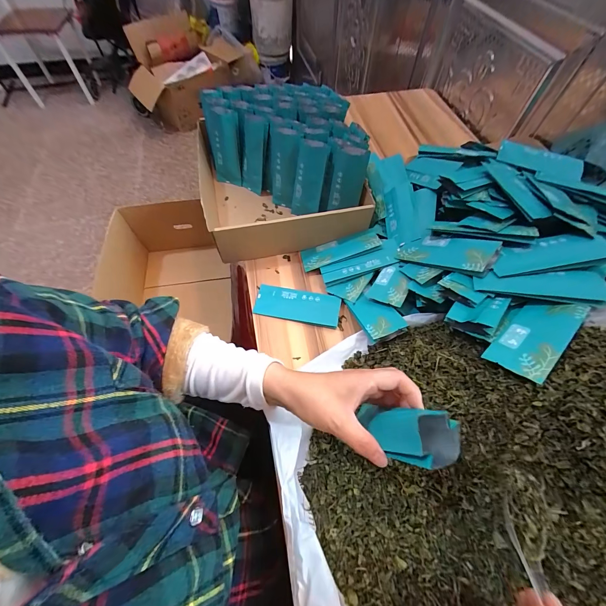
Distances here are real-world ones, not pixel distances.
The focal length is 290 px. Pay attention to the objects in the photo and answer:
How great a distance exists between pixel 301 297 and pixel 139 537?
0.346m

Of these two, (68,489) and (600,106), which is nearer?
(68,489)

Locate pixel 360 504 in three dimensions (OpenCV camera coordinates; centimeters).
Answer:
(6.2, 21.8, 31.0)

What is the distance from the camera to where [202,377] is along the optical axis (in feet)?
1.018

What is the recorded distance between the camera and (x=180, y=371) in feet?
1.016

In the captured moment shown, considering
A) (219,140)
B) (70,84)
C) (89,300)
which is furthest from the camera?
(70,84)

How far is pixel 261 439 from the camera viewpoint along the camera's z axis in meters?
0.515

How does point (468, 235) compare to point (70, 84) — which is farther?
point (70, 84)

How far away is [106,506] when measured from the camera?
0.564ft

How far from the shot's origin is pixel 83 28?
62.03 inches

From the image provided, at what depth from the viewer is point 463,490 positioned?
0.293m

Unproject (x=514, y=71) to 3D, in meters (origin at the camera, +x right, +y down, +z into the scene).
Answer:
(0.443, -0.484, 0.599)

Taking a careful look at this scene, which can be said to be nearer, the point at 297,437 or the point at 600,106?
the point at 297,437

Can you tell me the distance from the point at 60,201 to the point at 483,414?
196.5 centimetres

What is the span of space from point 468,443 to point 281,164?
19.84 inches

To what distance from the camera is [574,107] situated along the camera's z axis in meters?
0.506

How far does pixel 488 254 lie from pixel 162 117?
2023 millimetres

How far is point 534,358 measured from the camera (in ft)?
0.968

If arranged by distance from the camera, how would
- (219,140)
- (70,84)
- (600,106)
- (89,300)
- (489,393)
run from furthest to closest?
1. (70,84)
2. (600,106)
3. (219,140)
4. (489,393)
5. (89,300)

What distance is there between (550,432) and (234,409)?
478 mm

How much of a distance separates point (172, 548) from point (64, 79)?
2.659 m

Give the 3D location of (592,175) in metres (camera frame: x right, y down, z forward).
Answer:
(0.496, -0.219, 0.490)

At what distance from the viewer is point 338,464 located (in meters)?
0.332
